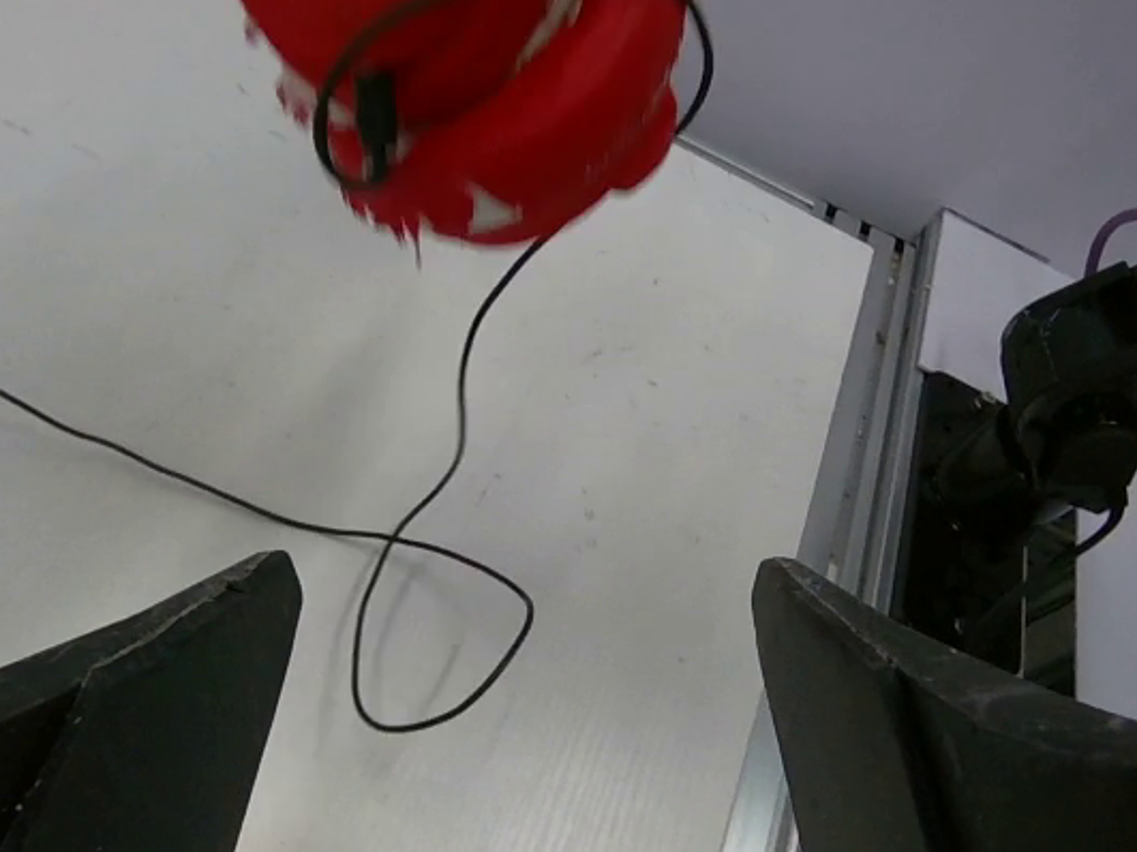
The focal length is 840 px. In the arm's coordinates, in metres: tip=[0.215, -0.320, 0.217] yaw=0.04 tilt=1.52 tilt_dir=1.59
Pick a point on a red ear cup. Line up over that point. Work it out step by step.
Red ear cup: pixel (527, 88)
Spot straight below the gripper: (380, 838)
Error right in the picture: about -0.011 m (measured in the arm's xy plane; from this camera angle, the point appears right of the landing spot)
Error up in the picture: about 0.090 m
Picture right, in the arm's axes = (cos(yaw), sin(yaw)) = (cos(0.04), sin(0.04)) = (0.999, 0.040)
Picture up, in the arm's axes = (-sin(yaw), cos(yaw)) = (-0.040, 0.999)
Move = error right * picture right + error up * picture up = -0.011 * (0.999, 0.040) + 0.090 * (-0.040, 0.999) = (-0.015, 0.089) m
New position = tip + move = (0.215, -0.320) + (-0.015, 0.089) = (0.200, -0.231) m
Distance to move = sqrt((-0.015)^2 + 0.089^2) = 0.090 m
Lined up already (within 0.02 m)? 0.090 >= 0.02, so no
